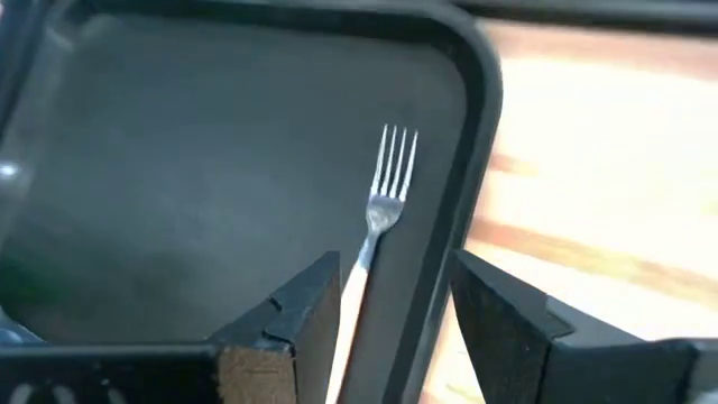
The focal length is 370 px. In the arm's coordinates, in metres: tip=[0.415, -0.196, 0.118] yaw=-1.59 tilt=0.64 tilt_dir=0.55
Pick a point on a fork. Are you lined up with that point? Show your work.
Fork: pixel (387, 198)
Where the gripper would land if it went straight down: (458, 265)
Offset right in the image ≈ -0.043 m
Offset up in the image ≈ 0.043 m
Image right, in the arm's axes = (cos(yaw), sin(yaw)) = (cos(-1.59), sin(-1.59)) = (-0.019, -1.000)
Image up, in the arm's axes = (-sin(yaw), cos(yaw)) = (1.000, -0.019)
Move = offset right × image right + offset up × image up = -0.043 × (-0.019, -1.000) + 0.043 × (1.000, -0.019) = (0.044, 0.042) m
Target = tip + move = (0.415, -0.196) + (0.044, 0.042) = (0.459, -0.154) m
Length of the move = √(0.044² + 0.042²) = 0.061 m
Lined up (within 0.02 m)? 0.061 ≥ 0.02, so no
